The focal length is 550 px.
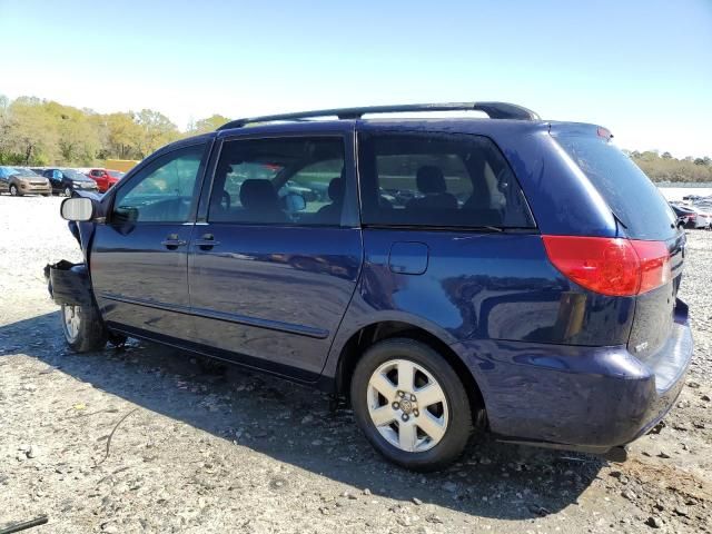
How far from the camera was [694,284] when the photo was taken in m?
9.12

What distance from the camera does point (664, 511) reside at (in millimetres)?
2594

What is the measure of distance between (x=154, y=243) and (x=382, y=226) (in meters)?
1.88

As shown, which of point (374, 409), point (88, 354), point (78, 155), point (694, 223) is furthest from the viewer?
point (78, 155)

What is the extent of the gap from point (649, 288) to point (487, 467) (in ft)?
4.16

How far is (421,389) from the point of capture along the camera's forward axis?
2.77m

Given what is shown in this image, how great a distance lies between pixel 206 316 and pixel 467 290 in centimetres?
187

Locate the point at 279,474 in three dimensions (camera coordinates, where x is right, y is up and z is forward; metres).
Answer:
(-0.40, -1.09, 2.87)

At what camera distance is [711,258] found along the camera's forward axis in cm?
1435

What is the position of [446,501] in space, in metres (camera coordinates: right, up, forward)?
(0.44, -1.14, 2.66)

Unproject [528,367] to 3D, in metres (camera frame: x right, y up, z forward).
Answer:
(0.78, -0.45, 2.45)

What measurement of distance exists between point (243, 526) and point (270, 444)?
2.46ft

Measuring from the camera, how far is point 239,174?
3609mm

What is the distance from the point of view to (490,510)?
259cm

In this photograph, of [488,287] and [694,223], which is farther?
[694,223]

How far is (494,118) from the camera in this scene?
2.83m

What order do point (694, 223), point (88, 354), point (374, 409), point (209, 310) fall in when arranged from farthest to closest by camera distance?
point (694, 223) > point (88, 354) > point (209, 310) > point (374, 409)

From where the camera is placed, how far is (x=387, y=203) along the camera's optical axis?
2.90 m

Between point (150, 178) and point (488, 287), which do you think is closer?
point (488, 287)

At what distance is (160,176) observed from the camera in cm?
409

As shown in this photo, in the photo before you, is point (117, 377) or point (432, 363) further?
point (117, 377)

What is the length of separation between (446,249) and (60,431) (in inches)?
101

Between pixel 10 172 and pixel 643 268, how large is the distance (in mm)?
35090
